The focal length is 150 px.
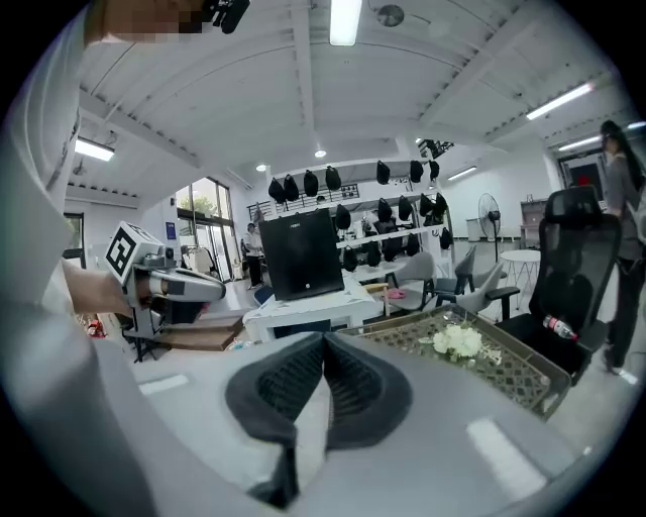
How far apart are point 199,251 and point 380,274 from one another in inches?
178.46

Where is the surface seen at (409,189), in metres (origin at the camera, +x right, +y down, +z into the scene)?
(1.350, -1.076, 2.127)

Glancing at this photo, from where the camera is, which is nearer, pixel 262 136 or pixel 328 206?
pixel 328 206

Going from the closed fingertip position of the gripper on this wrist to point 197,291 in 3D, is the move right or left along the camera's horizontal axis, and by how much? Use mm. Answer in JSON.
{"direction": "left", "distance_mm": 161}

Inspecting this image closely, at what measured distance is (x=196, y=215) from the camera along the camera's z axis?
4.085 meters

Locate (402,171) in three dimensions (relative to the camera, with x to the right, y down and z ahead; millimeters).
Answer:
(1083, -1195, 1824)

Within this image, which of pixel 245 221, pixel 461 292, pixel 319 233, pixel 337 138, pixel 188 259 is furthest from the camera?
pixel 245 221

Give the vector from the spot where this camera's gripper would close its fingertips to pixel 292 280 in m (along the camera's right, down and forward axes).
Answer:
(-0.177, 0.080, 0.744)

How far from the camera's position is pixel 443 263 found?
5.646 feet

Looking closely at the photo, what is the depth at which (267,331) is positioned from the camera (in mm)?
746

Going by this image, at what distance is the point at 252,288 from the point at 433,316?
12.845 ft

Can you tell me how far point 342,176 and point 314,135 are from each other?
90.5 cm

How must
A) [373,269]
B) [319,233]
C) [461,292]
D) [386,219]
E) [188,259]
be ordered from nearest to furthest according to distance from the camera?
[319,233] < [461,292] < [386,219] < [373,269] < [188,259]

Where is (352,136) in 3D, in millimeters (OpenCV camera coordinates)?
(457, -1943, 2068)

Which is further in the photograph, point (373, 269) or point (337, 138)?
point (337, 138)

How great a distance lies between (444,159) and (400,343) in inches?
231.68

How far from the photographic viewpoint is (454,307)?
1.902 feet

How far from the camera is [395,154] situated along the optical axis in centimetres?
441.7

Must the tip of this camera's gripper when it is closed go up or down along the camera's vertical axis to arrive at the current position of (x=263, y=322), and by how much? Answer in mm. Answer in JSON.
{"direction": "down", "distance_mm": 289}

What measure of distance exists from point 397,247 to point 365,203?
606 mm

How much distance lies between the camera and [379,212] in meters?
1.515

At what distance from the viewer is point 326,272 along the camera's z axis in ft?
2.820

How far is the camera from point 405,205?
1466 millimetres

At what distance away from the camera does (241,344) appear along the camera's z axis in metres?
1.646

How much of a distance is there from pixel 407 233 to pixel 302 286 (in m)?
1.329

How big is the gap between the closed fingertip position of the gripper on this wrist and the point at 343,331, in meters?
0.628

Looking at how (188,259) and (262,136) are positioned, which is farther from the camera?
(188,259)
